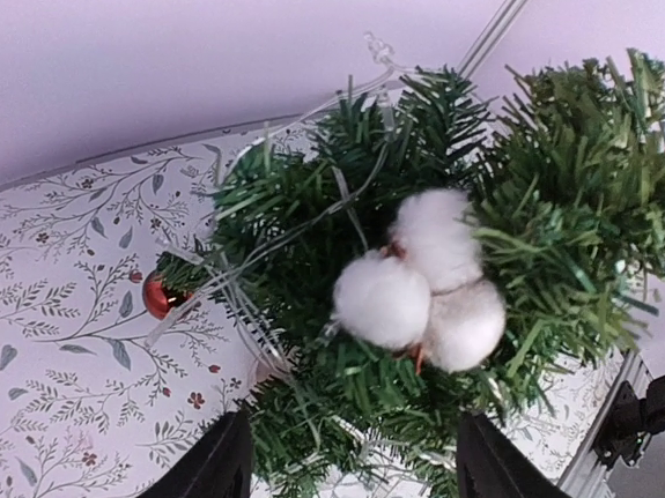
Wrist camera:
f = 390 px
the white fluffy ornament at [381, 296] alignment move from the gripper's centerline (inches; use signs: + is right and down): (0, -1)
